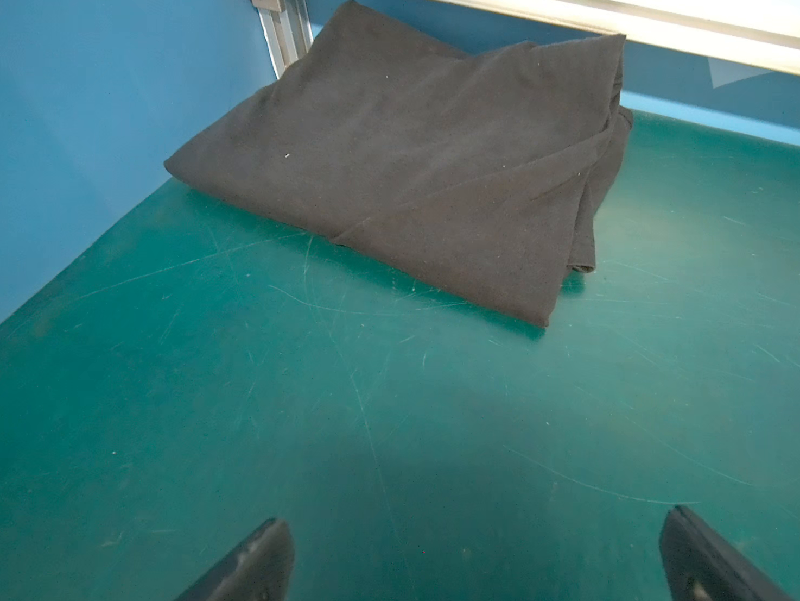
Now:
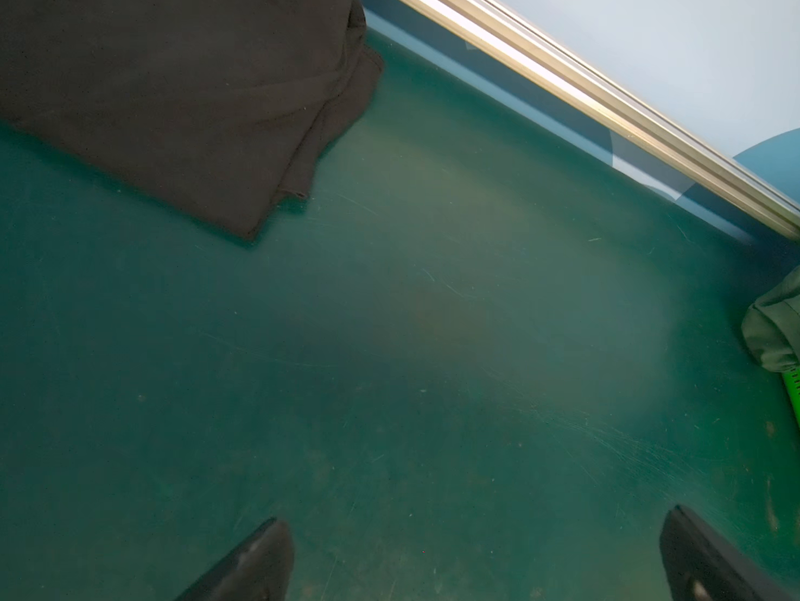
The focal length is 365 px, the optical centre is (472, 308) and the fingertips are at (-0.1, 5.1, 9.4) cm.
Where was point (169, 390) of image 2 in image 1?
[497, 546]
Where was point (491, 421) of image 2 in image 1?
out of view
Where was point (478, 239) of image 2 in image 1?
out of view
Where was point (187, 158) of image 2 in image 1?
[478, 243]
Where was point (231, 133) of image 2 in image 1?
[514, 211]
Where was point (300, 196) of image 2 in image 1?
[585, 269]
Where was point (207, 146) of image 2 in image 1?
[494, 228]
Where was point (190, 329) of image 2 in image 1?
[503, 449]
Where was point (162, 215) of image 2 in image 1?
[453, 309]
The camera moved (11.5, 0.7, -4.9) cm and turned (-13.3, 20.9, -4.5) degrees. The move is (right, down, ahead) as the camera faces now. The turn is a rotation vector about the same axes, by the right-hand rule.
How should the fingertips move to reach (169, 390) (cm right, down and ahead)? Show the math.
Same point in image 1: (497, 546)
Lens distortion: small
Without the rotation = (497, 546) rotated by (13.3, -20.9, 4.5) degrees = (350, 443)
Parallax in x = 350 - 169 = 181 px
Pixels from centre = 350 - 472 = -122 px
Depth = (focal length * move right - pixels from centre * move ahead) / parallax = (365 * 11.5 - (-122) * (-4.9)) / 181 = (4197.5 - 597.8) / 181 = 3599.7 / 181 = 19.9 cm
Right of the camera ≈ -16.5 cm
Down from the camera ≈ 4.2 cm
From the fingertips = (right, down, depth) - fingertips = (-16.5, 4.2, 19.9) - (-0.1, 5.1, 9.4) = (-16.4, -0.9, 10.5) cm
If I closed now, would that point be between the fingertips? no
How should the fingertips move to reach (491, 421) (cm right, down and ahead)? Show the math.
Same point in image 1: out of view, so can't triangulate
Depth ≈ 27.1 cm
Right of the camera ≈ 1.4 cm
Down from the camera ≈ 7.8 cm
From the fingertips = (right, down, depth) - fingertips = (1.4, 7.8, 27.1) - (-0.1, 5.1, 9.4) = (1.5, 2.7, 17.7) cm
If I closed now, would that point be between the fingertips? no
